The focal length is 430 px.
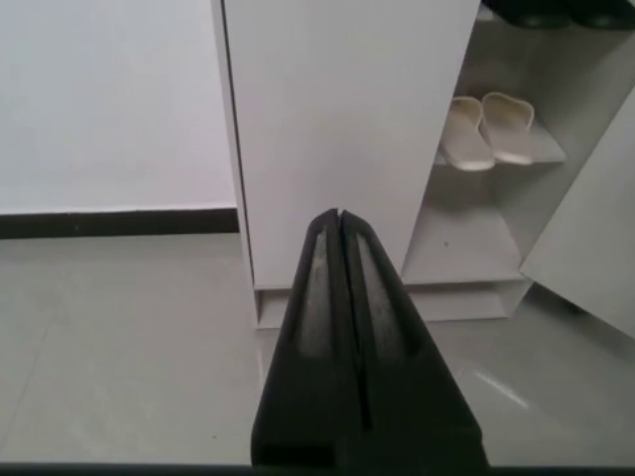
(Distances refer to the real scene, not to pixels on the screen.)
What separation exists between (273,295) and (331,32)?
0.573 meters

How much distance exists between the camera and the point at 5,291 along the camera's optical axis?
885 mm

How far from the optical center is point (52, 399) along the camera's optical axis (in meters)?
0.747

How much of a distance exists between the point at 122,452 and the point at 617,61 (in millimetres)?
924

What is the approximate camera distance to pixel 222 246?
0.988 metres

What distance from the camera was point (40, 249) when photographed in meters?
0.959

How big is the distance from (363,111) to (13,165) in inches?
28.81

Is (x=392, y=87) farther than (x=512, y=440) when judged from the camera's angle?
No

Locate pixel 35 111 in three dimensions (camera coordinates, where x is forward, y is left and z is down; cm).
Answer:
(76.4, 50.6, -22.6)

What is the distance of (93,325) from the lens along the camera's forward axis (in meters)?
0.844

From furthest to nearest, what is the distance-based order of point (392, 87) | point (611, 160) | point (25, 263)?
point (25, 263)
point (611, 160)
point (392, 87)

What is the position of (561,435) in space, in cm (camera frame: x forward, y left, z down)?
(77.3, -43.0, 34.9)

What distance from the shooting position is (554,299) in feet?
3.176

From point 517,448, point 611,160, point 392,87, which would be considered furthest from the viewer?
point 517,448

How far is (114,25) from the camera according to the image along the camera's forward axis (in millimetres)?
674

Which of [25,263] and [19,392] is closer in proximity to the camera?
[19,392]

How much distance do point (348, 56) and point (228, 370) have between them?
590mm

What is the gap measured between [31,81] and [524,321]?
3.411ft

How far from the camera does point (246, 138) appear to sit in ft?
1.676

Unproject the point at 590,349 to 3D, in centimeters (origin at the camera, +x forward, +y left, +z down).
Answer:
(89.2, -55.2, 22.6)

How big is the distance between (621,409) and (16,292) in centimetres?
120.8

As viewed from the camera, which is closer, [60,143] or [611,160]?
[611,160]

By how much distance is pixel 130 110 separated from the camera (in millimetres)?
777
